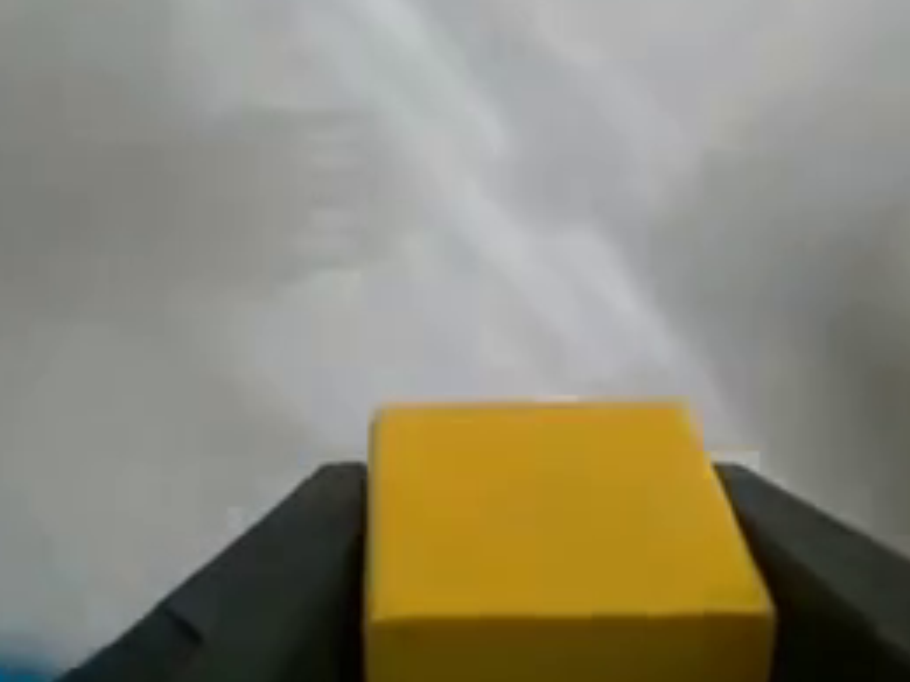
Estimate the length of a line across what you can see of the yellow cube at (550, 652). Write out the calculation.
Actual span ≈ 2.9 cm
Edges: (365, 652), (768, 652)
Apparent span = 768 - 365 = 403 px
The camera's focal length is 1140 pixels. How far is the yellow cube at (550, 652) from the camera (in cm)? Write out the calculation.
Depth = focal length * actual span / apparent span = 1140 * 2.9 / 403 = 8.2 cm
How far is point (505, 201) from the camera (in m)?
0.21
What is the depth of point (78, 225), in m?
0.19
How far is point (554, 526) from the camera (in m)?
0.09
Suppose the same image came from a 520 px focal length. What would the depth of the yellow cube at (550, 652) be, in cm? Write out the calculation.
Depth = focal length * actual span / apparent span = 520 * 2.9 / 403 = 3.7 cm
